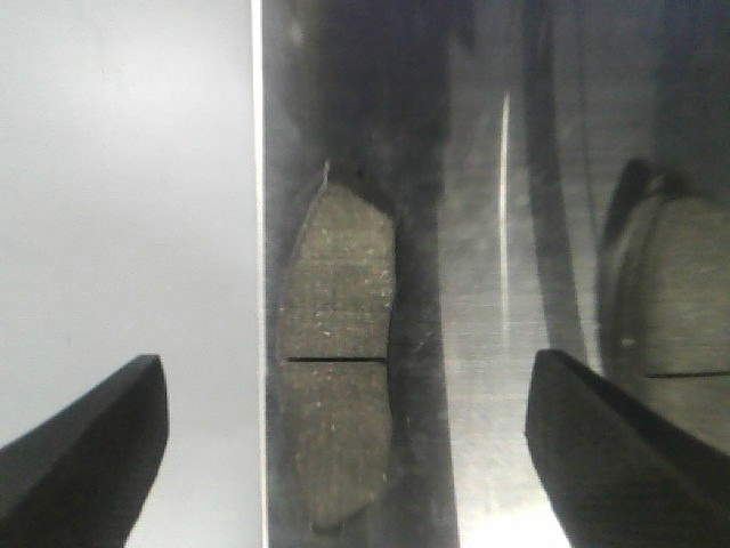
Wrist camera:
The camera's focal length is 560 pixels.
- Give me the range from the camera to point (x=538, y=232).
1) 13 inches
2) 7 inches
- 2
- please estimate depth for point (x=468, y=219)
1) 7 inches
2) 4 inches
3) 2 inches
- 1
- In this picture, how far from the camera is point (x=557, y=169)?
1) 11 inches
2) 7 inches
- 2
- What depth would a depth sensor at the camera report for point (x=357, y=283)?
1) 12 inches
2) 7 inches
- 2
